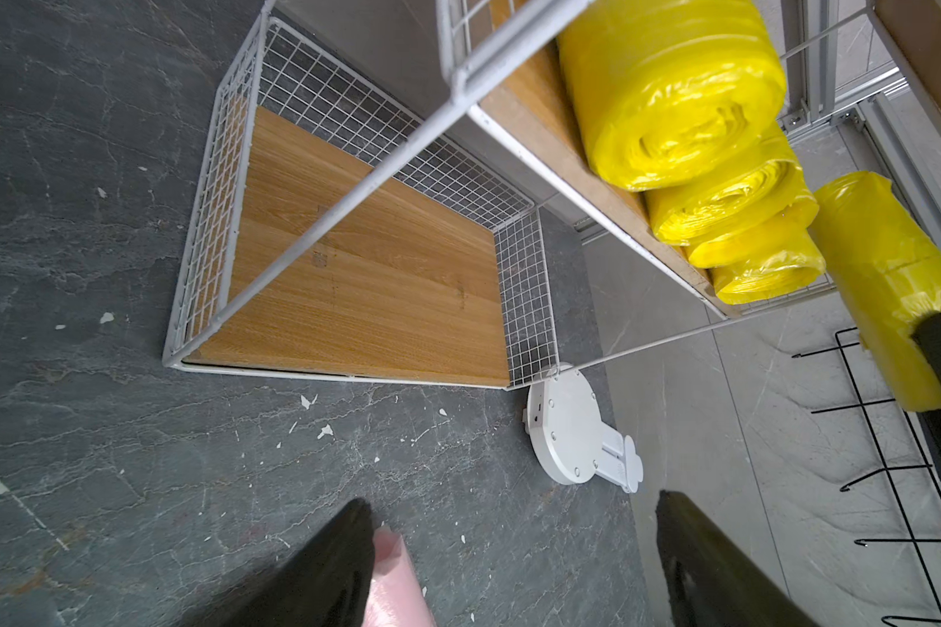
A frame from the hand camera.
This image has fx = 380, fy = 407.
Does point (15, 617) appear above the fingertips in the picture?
No.

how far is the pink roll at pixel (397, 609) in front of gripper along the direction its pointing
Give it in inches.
Roughly 2.6 in.

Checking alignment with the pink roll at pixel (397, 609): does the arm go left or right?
Left.

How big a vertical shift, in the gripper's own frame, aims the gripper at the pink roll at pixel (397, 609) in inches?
Down by 6.8 in.

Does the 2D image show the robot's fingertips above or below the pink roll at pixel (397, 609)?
Above.

